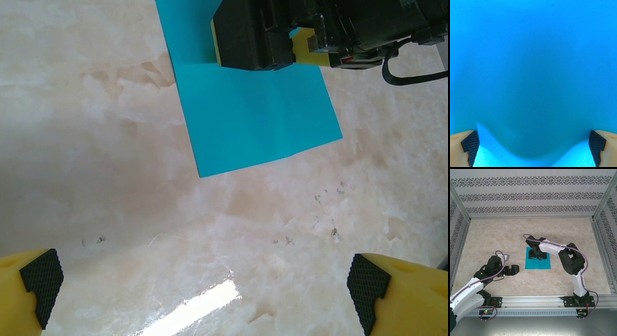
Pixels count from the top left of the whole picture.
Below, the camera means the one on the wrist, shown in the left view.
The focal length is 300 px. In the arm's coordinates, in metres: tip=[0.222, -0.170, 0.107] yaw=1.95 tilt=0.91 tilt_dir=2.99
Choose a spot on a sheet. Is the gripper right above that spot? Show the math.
Sheet: at (260, 118)
Spot straight below the gripper: (114, 256)
Gap right in the image ≈ 0.116 m
Gap up in the image ≈ 0.114 m
Image right, in the arm's axes = (cos(yaw), sin(yaw)) = (cos(1.95), sin(1.95)) = (-0.370, 0.929)
Image up, in the arm's axes = (-sin(yaw), cos(yaw)) = (-0.929, -0.370)
Move = gap right × image right + gap up × image up = 0.116 × (-0.370, 0.929) + 0.114 × (-0.929, -0.370) = (-0.149, 0.066) m
New position = tip + move = (0.222, -0.170) + (-0.149, 0.066) = (0.073, -0.104) m
Length of the move = √((-0.149)² + 0.066²) = 0.163 m
Lined up (within 0.02 m)? 0.163 ≥ 0.02, so no
